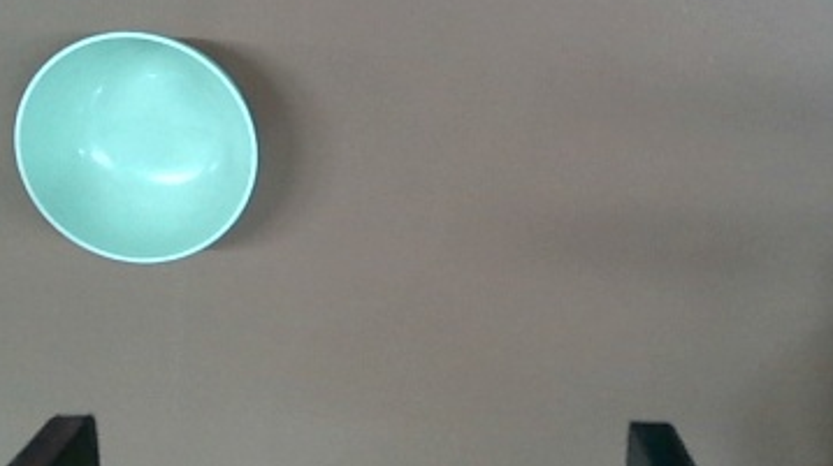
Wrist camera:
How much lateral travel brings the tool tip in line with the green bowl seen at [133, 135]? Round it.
Seen from the wrist camera, the green bowl is offset from the fingertips by 17 cm left.

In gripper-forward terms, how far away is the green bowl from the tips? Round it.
Only counting the approach direction, the green bowl is forward of the fingertip plane by 39 cm.

